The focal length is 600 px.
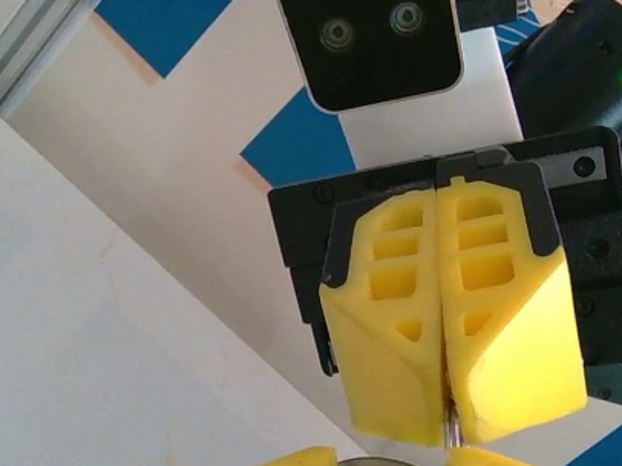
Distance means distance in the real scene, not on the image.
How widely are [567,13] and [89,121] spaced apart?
0.58 metres

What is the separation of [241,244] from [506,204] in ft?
1.93

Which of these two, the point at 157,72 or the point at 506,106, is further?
the point at 157,72

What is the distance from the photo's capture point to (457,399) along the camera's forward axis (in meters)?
0.10

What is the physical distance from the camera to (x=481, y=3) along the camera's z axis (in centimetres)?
15.2

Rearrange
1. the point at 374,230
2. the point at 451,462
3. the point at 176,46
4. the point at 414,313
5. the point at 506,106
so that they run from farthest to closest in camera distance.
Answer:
1. the point at 176,46
2. the point at 506,106
3. the point at 374,230
4. the point at 414,313
5. the point at 451,462

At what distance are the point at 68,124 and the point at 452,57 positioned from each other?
24.89 inches

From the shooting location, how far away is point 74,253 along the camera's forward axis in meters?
0.57

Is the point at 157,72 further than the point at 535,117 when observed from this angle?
Yes

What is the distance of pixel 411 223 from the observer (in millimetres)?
141

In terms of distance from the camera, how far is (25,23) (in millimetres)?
653

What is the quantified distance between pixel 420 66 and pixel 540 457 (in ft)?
2.28

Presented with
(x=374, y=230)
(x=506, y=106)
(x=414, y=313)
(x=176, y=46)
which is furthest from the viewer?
(x=176, y=46)

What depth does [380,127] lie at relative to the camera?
0.18 meters

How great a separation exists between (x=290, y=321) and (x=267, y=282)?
5.4cm

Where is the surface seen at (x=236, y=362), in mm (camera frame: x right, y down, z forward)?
(-74, 133, 625)

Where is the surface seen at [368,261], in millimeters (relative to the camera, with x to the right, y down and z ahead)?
(13, 6, 129)

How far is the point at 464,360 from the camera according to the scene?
0.10m

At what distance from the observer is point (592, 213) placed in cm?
16.5

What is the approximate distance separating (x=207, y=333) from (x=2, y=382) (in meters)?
0.23

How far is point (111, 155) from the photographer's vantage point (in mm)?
706

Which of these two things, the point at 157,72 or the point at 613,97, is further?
the point at 157,72

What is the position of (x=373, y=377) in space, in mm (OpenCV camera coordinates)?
(12, 28, 114)
